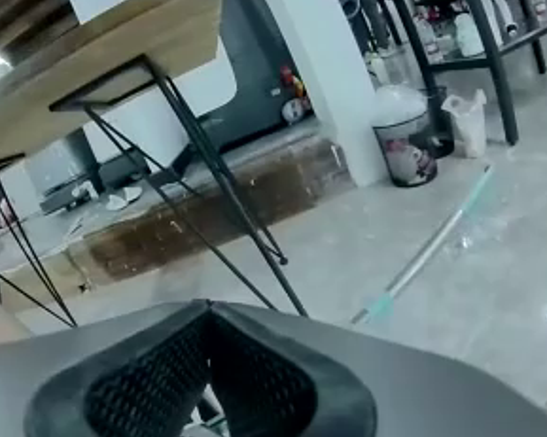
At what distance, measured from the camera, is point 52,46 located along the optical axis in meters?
0.227

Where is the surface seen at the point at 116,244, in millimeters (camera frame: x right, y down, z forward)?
(-717, 145, 1213)

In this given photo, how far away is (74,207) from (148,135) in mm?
1215

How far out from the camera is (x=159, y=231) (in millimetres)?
1212

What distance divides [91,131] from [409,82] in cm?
212.1

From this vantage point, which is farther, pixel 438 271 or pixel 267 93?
pixel 267 93

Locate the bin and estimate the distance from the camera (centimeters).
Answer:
[409,150], 105.9 centimeters

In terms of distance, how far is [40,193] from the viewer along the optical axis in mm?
2013

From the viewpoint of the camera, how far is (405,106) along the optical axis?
0.944 metres

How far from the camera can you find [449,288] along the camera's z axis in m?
0.668

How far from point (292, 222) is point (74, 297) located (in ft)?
3.851

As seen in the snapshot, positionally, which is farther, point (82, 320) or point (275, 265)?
point (82, 320)

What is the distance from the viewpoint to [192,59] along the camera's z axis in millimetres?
612

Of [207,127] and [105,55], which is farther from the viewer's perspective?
[207,127]

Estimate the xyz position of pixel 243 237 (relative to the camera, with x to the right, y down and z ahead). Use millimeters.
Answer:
(-131, 85, 1269)

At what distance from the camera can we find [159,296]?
42.70 inches

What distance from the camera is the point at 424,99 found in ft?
3.064

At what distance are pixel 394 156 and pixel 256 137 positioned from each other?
724 millimetres
